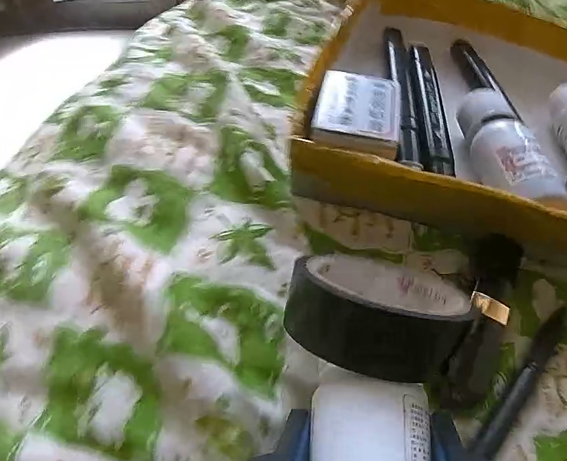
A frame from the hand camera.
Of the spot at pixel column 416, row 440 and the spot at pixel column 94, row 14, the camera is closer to the spot at pixel column 416, row 440.
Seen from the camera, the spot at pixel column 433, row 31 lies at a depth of 266 millimetres.
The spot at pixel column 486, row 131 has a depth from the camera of 177 millimetres.
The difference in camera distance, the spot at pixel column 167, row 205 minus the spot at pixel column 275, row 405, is 40 millimetres.
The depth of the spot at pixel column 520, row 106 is 233 millimetres.
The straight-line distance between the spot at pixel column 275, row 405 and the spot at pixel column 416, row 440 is 50 millimetres.
